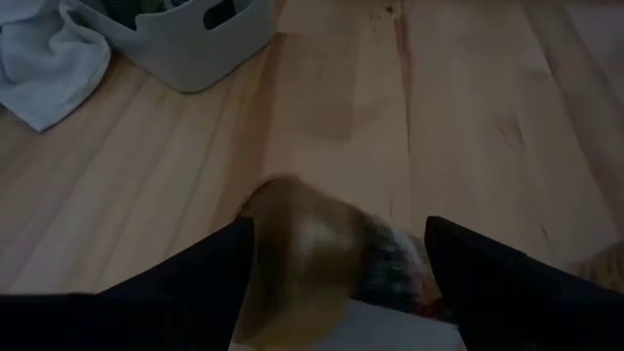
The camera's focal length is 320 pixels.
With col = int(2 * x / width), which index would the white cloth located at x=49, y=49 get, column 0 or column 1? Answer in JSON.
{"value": "column 0"}
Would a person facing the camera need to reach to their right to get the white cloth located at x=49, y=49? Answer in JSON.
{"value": "yes"}
